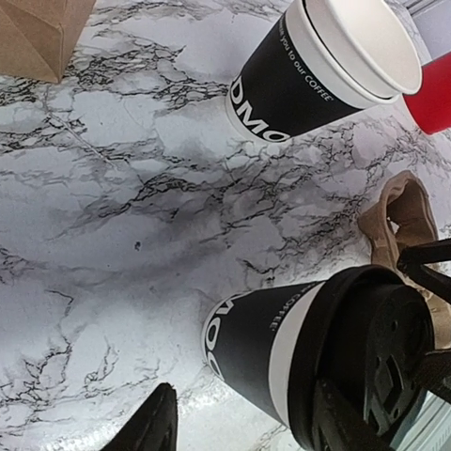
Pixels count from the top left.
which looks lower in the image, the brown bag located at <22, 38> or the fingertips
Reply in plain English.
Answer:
The fingertips are lower in the image.
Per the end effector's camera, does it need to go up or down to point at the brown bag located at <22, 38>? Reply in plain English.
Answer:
Up in the wrist-cam view.
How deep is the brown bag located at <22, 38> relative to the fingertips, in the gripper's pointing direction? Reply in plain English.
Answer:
About 9.4 cm along the axis.
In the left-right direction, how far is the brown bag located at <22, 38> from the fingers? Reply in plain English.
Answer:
Roughly 12.2 cm to the left.
